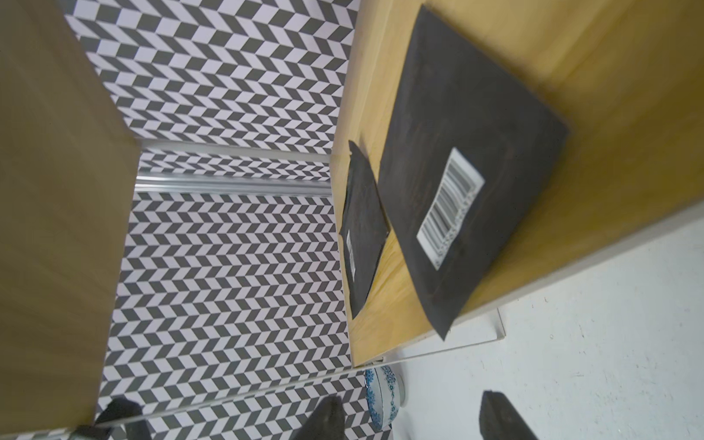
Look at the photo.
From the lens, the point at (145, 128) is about 24 in away.
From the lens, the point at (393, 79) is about 6 in away.
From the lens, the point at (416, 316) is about 5 in away.
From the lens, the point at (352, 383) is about 25 in away.
